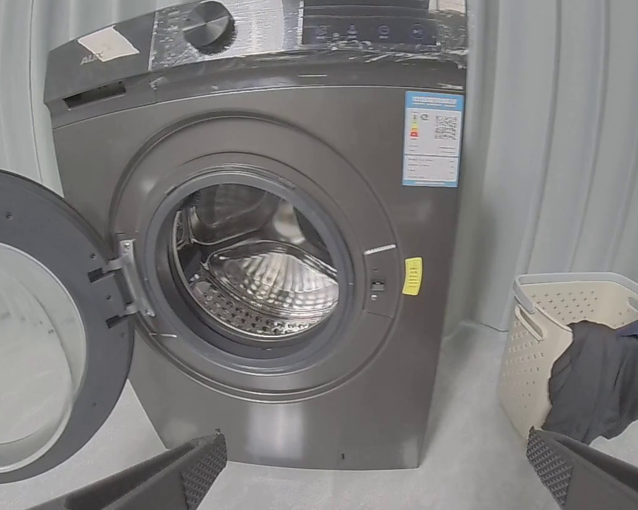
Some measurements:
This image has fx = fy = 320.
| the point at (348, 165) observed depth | 38 cm |
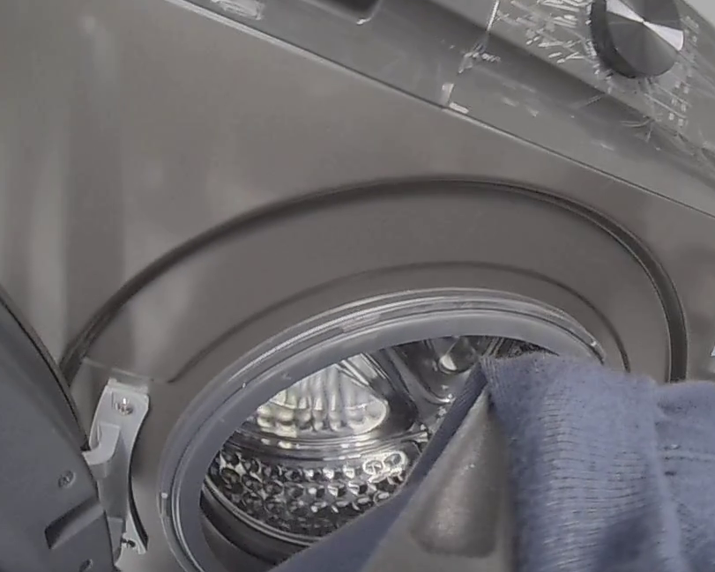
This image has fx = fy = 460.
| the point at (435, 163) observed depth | 20 cm |
